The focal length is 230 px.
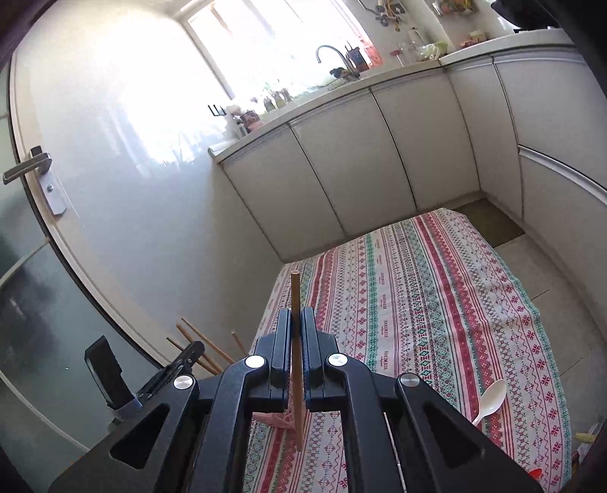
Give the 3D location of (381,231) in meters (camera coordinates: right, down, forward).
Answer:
(0.254, -0.074, 0.657)

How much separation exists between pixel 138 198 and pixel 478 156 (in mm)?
1417

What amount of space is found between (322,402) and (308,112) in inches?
41.78

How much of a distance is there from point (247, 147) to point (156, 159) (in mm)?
450

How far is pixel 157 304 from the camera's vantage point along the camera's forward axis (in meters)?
0.569

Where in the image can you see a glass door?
[46, 266]

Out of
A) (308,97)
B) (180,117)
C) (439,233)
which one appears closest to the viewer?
(439,233)

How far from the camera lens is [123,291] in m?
0.377

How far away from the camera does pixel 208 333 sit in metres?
0.706

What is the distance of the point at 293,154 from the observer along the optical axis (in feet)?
3.294

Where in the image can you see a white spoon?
[491,400]

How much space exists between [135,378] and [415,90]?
1349mm

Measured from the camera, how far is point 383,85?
750mm

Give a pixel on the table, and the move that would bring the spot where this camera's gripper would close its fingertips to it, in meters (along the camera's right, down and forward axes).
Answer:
(417, 303), offset (0.236, 0.057, 0.275)

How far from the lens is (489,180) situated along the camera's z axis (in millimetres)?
776

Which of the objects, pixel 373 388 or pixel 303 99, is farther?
pixel 303 99

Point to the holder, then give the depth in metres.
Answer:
[279, 419], 0.269 metres

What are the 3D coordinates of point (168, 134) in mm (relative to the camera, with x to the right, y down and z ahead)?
(-539, -511, 775)

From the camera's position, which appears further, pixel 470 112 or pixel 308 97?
pixel 308 97

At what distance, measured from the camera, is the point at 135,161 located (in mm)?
606

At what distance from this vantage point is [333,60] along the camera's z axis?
3.263 feet
